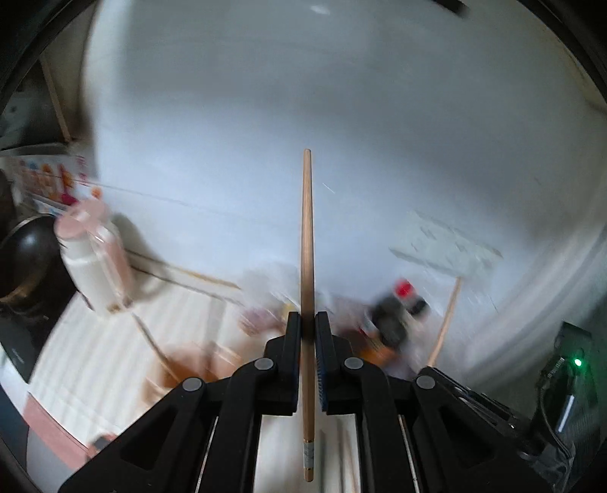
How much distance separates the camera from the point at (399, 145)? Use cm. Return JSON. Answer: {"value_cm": 29.0}
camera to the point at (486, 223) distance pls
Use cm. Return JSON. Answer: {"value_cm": 34.7}
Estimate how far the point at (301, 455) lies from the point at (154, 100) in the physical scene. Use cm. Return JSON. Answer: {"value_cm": 67.3}
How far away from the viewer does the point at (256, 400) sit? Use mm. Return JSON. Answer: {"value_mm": 60}
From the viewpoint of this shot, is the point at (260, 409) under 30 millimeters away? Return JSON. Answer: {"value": false}
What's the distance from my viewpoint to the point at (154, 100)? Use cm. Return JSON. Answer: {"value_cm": 25.7}
